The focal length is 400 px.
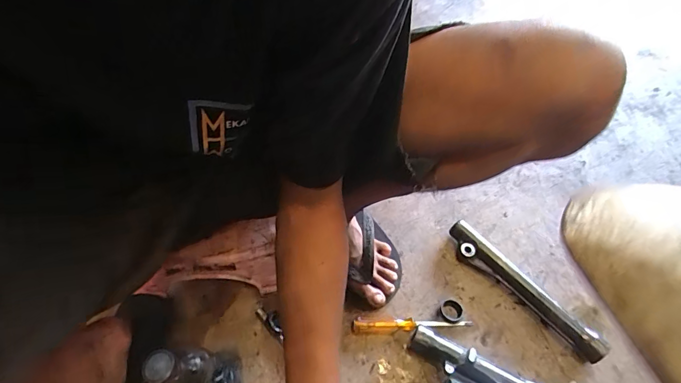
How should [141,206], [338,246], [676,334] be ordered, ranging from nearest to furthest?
[676,334] → [141,206] → [338,246]

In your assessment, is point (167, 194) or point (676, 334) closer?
point (676, 334)

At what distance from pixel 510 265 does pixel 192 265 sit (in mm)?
508

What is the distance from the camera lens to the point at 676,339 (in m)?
0.114

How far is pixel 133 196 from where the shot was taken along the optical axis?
0.345 metres

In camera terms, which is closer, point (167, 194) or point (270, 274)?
point (167, 194)

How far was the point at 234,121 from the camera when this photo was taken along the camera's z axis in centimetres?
31.9

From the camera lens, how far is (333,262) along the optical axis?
39.0 cm

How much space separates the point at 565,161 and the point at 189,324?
31.43 inches

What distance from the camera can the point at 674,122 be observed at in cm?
92.4

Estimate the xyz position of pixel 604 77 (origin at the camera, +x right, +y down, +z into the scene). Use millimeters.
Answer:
(205, -88, 311)

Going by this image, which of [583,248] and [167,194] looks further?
[167,194]

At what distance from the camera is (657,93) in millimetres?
1004

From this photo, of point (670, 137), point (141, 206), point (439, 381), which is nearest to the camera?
point (141, 206)

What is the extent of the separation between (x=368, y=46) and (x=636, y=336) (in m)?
0.220

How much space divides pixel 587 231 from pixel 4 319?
348 mm

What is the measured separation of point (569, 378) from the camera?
2.011ft

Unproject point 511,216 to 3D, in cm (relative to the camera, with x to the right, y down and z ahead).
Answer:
(32.4, 4.8, 76.0)

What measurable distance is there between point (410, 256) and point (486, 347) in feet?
0.611

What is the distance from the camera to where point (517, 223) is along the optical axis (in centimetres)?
75.1

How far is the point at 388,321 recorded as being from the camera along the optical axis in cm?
62.6

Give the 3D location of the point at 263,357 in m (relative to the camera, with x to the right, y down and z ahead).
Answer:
(-0.117, 0.253, 0.608)

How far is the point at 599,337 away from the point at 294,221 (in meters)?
0.516
